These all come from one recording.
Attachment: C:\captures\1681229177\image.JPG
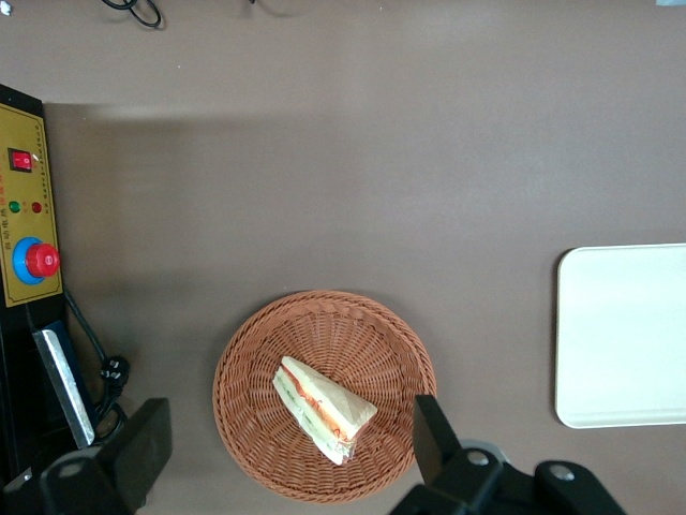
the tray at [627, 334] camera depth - 59.7 cm
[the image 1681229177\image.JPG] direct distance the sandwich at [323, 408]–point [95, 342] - 34.4 cm
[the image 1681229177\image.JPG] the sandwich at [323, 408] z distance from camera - 50.1 cm
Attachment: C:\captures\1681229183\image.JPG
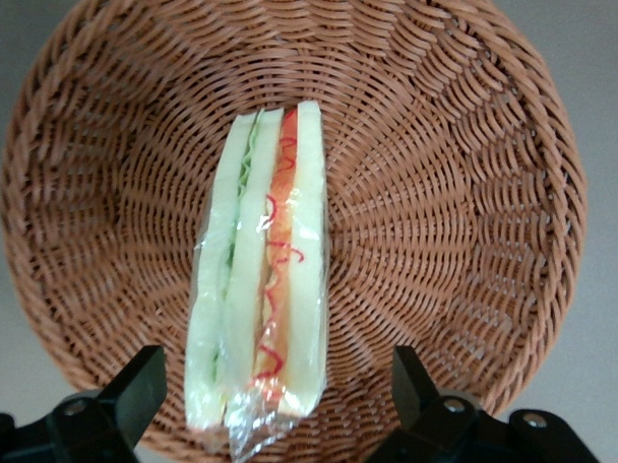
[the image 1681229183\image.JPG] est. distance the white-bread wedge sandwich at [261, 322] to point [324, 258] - 5.6 cm
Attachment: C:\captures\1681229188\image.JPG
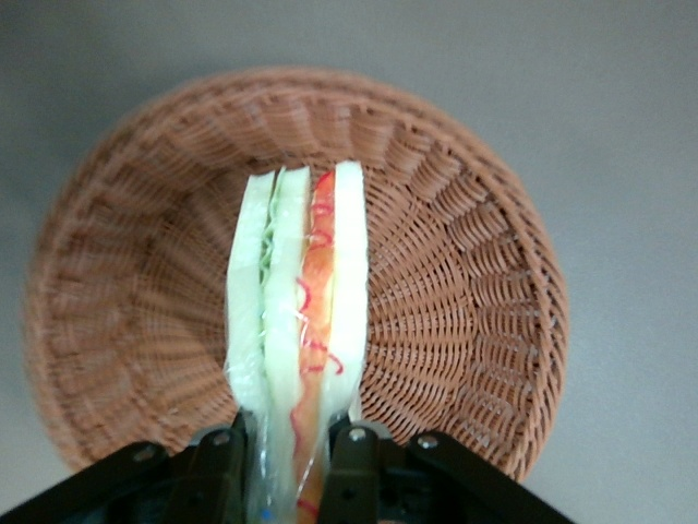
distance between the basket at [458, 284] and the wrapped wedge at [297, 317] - 15.7 cm
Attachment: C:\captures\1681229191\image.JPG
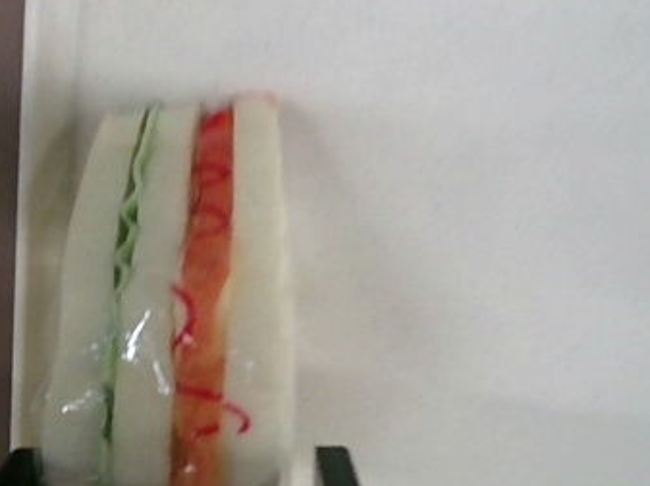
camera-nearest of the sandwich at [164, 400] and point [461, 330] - The sandwich at [164, 400]
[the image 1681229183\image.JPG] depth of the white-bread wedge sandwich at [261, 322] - 14.4 cm
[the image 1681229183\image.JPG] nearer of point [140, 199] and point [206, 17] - Point [206, 17]
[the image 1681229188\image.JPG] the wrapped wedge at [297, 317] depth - 12.7 cm
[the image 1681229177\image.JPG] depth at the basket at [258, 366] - 58.4 cm
